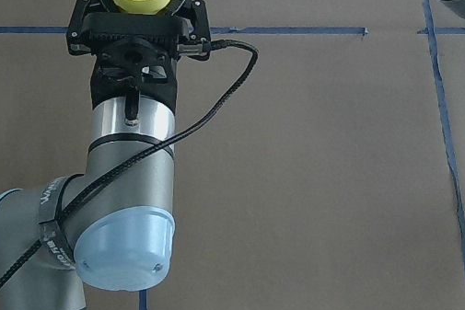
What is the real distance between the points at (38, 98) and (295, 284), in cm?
40.6
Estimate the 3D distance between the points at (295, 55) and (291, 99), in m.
0.067
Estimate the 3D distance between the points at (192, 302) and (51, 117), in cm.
29.8
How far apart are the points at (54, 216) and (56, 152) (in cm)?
30.8
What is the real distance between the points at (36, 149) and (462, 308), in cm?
55.8
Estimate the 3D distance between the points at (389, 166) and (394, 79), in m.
0.124
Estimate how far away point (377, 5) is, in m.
0.915
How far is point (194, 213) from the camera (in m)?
0.807
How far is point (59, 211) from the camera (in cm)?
51.9
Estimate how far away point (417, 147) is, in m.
0.842
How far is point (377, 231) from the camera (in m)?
0.800
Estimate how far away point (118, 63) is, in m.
0.526
